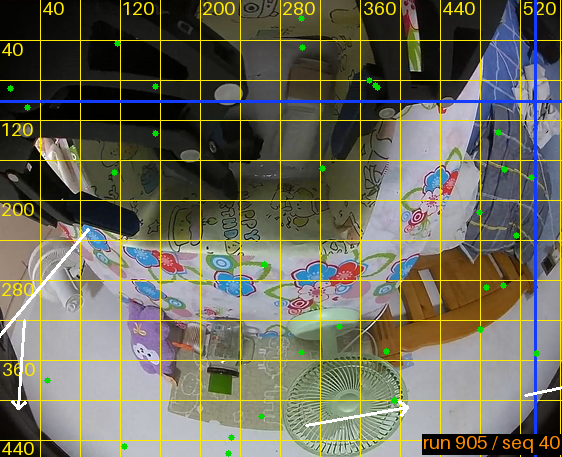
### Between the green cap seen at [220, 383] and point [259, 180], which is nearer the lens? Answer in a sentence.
Point [259, 180] is nearer the lens.

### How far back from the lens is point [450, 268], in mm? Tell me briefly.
Estimated at 606 millimetres.

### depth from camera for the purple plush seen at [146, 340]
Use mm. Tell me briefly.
About 404 millimetres.

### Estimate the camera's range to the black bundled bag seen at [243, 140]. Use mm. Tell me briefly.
164 millimetres, roughly.

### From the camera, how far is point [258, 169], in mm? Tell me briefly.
Estimated at 203 millimetres.

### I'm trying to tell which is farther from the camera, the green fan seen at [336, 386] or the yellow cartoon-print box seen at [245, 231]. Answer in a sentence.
That's the green fan.

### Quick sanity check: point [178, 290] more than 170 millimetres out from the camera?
yes

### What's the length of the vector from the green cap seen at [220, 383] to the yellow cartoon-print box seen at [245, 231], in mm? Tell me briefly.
Somewhere around 404 millimetres.

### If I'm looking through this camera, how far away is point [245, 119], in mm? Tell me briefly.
Approximately 176 millimetres.

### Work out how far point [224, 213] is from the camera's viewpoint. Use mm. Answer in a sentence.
It's about 172 millimetres away.

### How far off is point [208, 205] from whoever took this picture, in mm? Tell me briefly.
Roughly 178 millimetres from the viewpoint.

